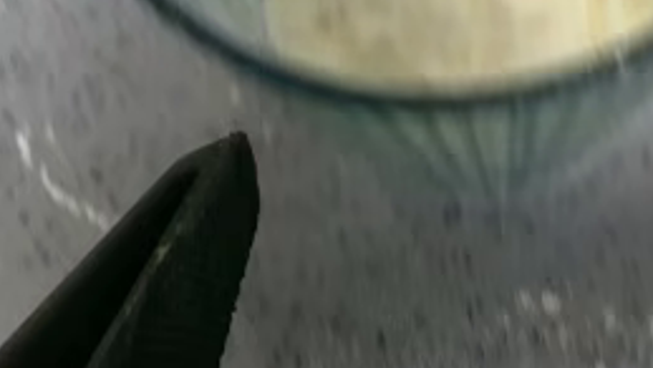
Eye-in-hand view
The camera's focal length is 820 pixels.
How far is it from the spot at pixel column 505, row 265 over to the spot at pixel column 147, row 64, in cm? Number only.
9.8

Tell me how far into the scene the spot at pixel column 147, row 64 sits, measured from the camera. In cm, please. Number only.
20.7

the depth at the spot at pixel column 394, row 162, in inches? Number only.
7.4

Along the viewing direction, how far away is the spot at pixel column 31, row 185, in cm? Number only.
20.8

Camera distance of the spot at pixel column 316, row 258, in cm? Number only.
18.8

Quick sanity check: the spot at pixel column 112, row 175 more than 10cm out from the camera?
yes

